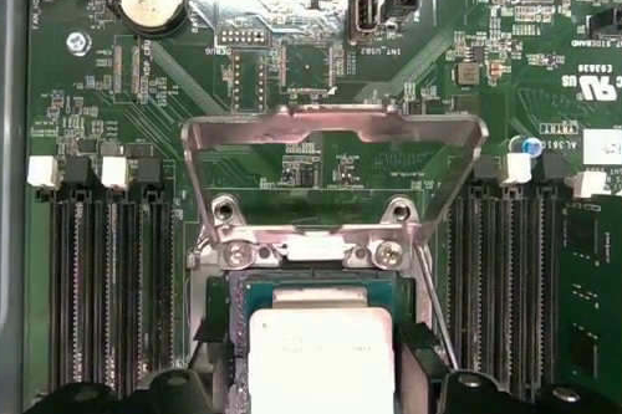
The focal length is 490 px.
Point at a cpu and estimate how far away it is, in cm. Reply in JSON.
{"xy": [319, 374], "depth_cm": 13.5}
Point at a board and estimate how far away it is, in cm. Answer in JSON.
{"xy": [258, 34], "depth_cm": 15.8}
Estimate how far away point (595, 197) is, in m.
0.138
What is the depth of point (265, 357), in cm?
13.9
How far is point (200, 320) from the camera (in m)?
0.154
